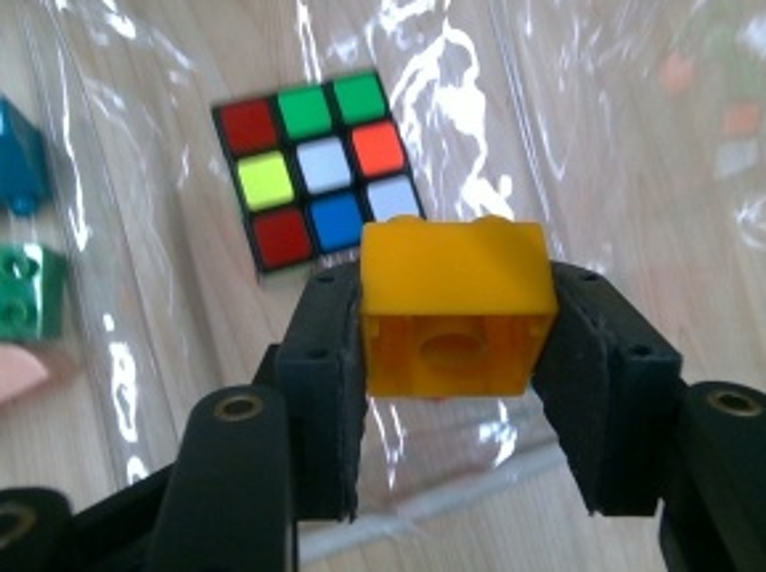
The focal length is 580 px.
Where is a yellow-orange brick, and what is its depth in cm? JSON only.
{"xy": [454, 308], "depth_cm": 9.1}
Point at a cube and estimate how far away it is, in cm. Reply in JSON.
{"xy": [316, 168], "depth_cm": 18.0}
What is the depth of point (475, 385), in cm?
10.3
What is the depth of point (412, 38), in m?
0.256
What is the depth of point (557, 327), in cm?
9.2
